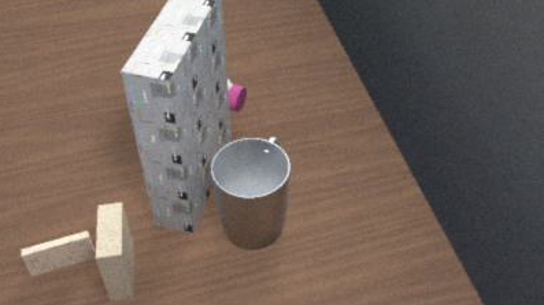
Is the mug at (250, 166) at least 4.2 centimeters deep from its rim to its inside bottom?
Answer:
Yep
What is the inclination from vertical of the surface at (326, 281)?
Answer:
About 90 deg
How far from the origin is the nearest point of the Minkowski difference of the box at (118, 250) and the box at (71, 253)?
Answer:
About 1.5 centimeters
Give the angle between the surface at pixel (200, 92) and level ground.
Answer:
About 90 deg
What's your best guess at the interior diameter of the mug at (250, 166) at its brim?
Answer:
About 7.1 centimeters
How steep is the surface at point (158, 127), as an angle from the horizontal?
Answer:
About 90 deg
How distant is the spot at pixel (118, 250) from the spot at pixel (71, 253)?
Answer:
About 8.7 centimeters
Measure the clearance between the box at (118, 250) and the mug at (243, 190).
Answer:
About 8.4 centimeters
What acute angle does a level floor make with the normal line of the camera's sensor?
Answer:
About 48 deg
